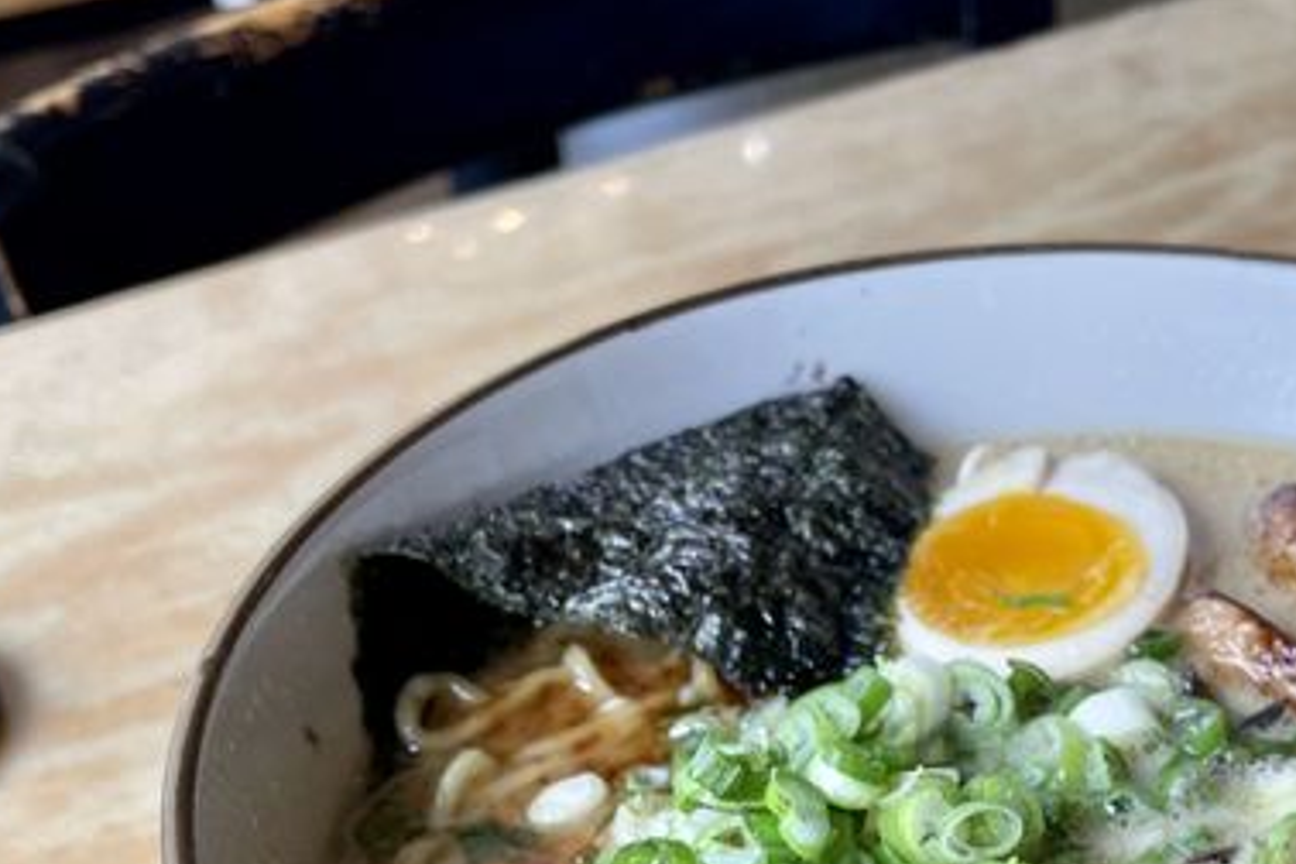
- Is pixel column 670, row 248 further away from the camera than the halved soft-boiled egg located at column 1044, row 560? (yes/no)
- Yes
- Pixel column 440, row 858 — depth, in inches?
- The camera is 16.4 in from pixel column 440, row 858.
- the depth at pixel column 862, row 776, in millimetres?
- It's 401 mm away.
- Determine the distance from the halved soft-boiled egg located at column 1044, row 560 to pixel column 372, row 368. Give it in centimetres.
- ~12.4 cm
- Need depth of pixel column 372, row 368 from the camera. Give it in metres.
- About 0.515 m from the camera.
